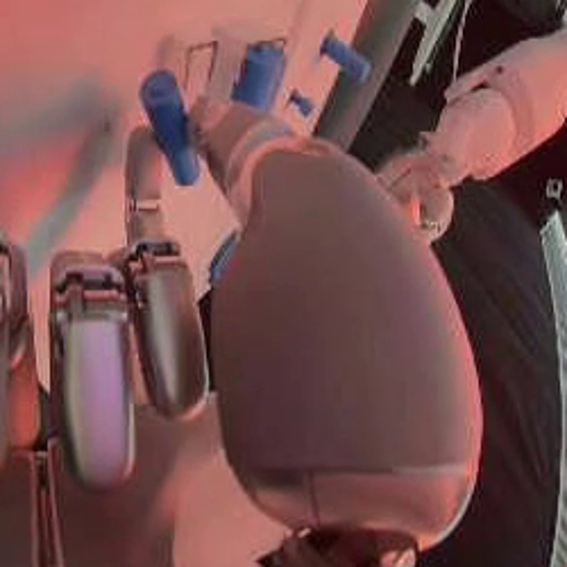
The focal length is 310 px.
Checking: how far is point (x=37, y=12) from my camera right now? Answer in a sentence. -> Along the camera's viewing axis, point (x=37, y=12) is 58 millimetres out.
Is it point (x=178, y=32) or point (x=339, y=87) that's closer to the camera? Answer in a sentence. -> Of point (x=178, y=32) and point (x=339, y=87), the shallower in depth is point (x=178, y=32).
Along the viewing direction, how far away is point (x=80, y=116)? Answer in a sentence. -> In this image, the depth of point (x=80, y=116) is roughly 97 millimetres.
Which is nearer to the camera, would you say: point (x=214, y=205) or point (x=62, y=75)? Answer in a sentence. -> Point (x=214, y=205) and point (x=62, y=75) differ in depth, and the closer of them is point (x=62, y=75).
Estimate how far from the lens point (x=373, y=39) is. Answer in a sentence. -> In camera coordinates, point (x=373, y=39) has a depth of 396 millimetres.
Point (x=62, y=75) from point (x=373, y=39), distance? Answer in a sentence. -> The segment joining point (x=62, y=75) and point (x=373, y=39) has a length of 448 millimetres.
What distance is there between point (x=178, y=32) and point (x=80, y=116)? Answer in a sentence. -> The distance separating point (x=178, y=32) and point (x=80, y=116) is roughly 56 millimetres.
